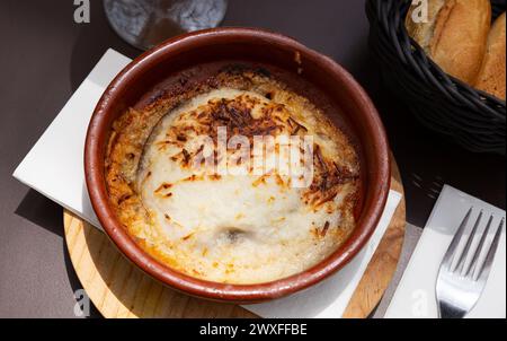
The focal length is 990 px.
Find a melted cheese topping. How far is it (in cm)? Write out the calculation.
Pixel: (245, 199)
Endpoints: (112, 192), (355, 188)
Apparent span = sqrt((355 - 112)^2 + (192 - 188)^2) = 243 px
Actual span: about 11.9 cm
Depth = focal length * actual span / apparent span = 990 * 11.9 / 243 = 48.5 cm
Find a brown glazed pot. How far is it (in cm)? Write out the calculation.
Pixel: (269, 55)
Endpoints: (91, 119), (389, 171)
Apparent span = sqrt((389 - 91)^2 + (171 - 119)^2) = 303 px
Actual span: about 15.2 cm
Depth = focal length * actual span / apparent span = 990 * 15.2 / 303 = 49.7 cm
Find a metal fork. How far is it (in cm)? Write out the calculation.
Pixel: (461, 276)
Endpoints: (446, 317), (482, 212)
Apparent span = sqrt((482 - 446)^2 + (317 - 212)^2) = 111 px
Actual span: about 5.8 cm
Depth = focal length * actual span / apparent span = 990 * 5.8 / 111 = 51.7 cm
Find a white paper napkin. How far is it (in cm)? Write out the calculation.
Pixel: (71, 192)
Endpoints: (44, 134), (352, 294)
Apparent span = sqrt((352 - 44)^2 + (294 - 134)^2) = 347 px
Actual span: about 17.8 cm
Depth = focal length * actual span / apparent span = 990 * 17.8 / 347 = 50.8 cm
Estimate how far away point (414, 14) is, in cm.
52.6
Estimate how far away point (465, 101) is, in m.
0.49
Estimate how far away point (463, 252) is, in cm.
52.2
